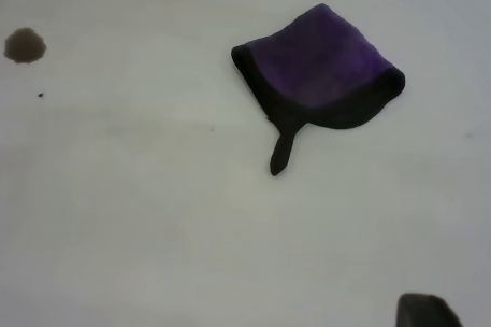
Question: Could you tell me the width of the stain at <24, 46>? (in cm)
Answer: Just about 3.3 cm.

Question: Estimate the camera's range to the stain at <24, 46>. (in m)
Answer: Somewhere near 0.594 m.

